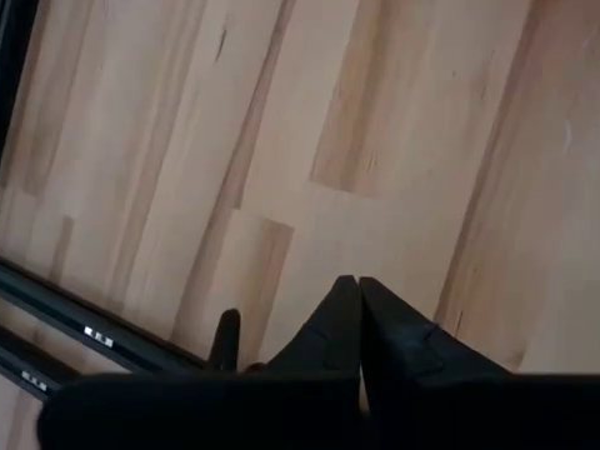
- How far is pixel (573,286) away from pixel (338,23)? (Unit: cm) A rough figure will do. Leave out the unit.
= 20
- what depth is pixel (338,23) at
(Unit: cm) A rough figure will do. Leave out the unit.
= 24
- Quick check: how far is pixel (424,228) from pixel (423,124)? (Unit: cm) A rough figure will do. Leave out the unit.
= 6
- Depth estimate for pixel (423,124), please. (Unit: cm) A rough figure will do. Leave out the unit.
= 22
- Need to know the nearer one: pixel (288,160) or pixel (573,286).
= pixel (573,286)
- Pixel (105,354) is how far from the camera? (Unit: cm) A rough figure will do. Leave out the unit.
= 28
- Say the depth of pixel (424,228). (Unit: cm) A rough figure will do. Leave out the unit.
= 22
